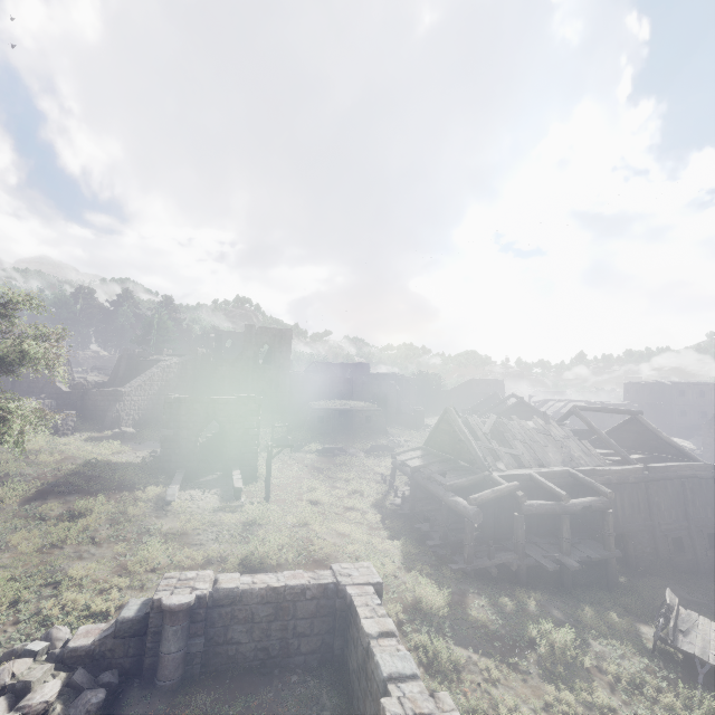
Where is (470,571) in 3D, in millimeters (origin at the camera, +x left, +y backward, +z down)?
(-4706, -14836, 8878)

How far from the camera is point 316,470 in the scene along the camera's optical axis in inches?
1150

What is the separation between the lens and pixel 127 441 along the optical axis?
30016 millimetres

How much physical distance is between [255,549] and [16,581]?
287 inches

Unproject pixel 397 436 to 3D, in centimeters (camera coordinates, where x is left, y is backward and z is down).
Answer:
(-459, -4141, 912)

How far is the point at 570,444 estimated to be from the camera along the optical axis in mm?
21516

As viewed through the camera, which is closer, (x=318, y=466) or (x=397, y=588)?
(x=397, y=588)

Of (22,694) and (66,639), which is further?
(66,639)

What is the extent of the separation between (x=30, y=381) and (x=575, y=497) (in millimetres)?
48051

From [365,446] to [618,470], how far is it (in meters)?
21.3

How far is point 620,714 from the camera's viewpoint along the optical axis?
961 cm

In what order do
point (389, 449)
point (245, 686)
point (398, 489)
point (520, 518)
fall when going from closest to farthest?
point (245, 686) < point (520, 518) < point (398, 489) < point (389, 449)

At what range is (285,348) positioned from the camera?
46062 millimetres

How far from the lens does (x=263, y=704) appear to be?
27.8 ft

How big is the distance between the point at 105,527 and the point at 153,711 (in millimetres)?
9401

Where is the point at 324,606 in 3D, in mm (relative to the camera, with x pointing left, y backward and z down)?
(923, -10008, 6959)

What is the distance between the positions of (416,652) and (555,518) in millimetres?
11363

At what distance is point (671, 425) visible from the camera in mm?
47719

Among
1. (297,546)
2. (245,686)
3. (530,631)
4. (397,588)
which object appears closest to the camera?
(245,686)

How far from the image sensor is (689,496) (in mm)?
19906

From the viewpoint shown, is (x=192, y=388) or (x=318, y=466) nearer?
(x=318, y=466)

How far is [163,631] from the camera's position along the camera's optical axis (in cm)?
864

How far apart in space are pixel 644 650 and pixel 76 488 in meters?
24.4
